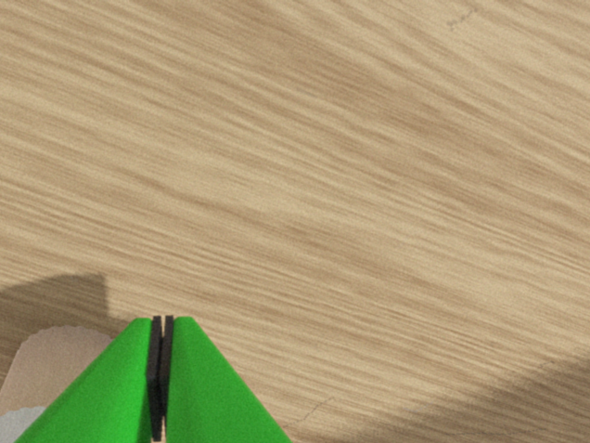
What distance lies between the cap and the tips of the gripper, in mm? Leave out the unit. 44
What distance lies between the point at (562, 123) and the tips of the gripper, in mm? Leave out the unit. 99
